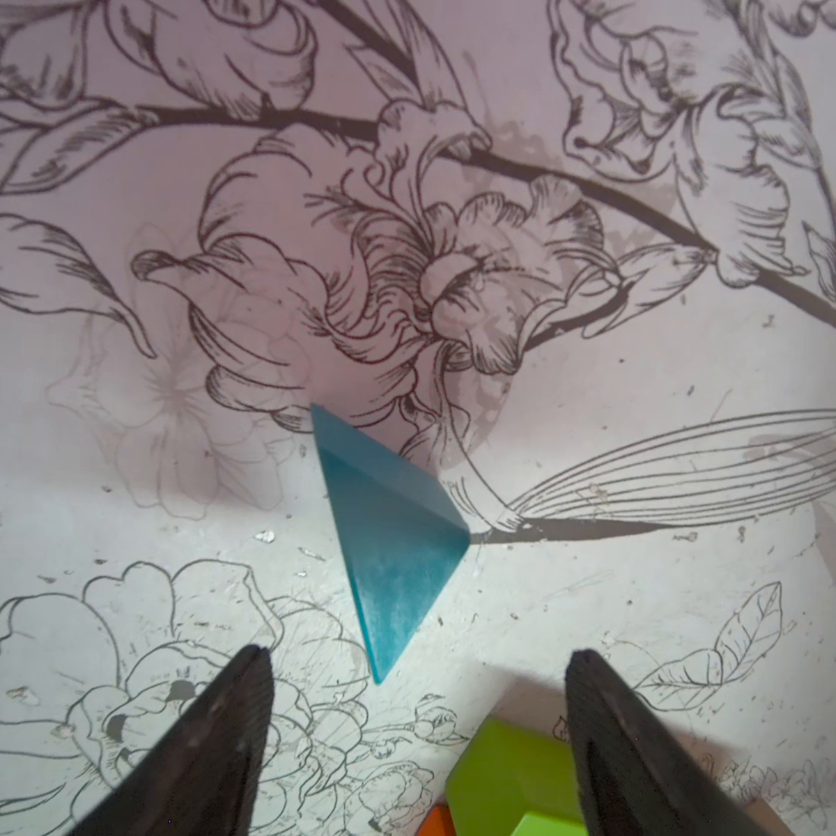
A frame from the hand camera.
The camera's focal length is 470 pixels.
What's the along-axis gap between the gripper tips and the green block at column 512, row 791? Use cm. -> 1.3 cm.
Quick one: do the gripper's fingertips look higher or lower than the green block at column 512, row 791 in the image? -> Higher.
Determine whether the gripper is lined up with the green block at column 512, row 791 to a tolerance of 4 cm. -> No.
